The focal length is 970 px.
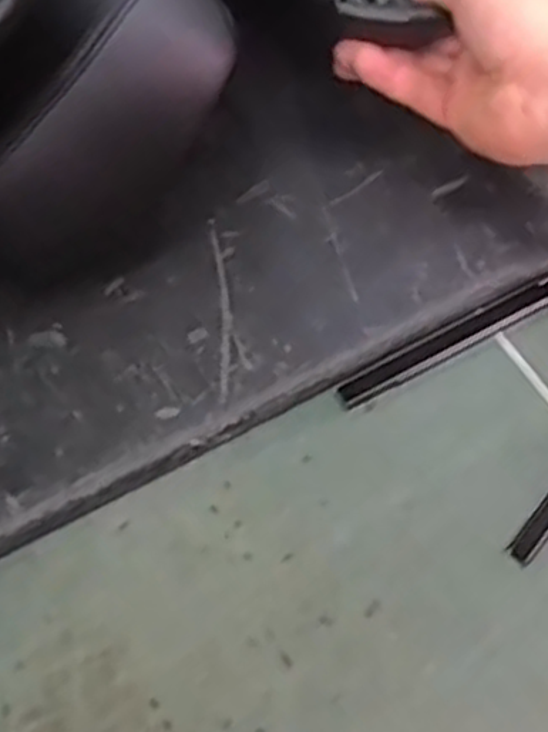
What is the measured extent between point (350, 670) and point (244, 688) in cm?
4.1

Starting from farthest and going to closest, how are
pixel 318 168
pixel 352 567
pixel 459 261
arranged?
pixel 318 168 → pixel 459 261 → pixel 352 567

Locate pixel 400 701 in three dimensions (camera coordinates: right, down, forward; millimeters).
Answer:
(49, 126, 380)

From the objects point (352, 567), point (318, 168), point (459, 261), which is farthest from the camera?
point (318, 168)

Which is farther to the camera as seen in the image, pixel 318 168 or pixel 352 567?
pixel 318 168

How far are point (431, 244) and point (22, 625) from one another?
0.246 metres

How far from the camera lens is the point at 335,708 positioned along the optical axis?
1.252 feet

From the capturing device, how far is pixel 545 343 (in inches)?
17.77

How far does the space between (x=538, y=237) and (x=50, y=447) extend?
249 millimetres

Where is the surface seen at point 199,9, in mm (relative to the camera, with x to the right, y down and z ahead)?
(-31, -148, 393)

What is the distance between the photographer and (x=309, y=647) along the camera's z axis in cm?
39.5

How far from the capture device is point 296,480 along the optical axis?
432 millimetres

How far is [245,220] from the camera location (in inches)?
19.34

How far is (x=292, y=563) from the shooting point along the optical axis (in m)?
0.413

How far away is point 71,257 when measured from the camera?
47.5 cm

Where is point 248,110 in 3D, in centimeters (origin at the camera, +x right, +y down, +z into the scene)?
(-1.4, -14.3, 53.2)

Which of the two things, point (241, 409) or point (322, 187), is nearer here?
point (241, 409)

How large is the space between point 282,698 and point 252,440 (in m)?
0.110

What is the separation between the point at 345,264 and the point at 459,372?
0.076 meters

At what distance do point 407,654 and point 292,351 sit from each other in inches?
5.49

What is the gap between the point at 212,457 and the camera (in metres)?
0.444

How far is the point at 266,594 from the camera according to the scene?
0.408 m

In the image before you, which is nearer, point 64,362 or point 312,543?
point 312,543
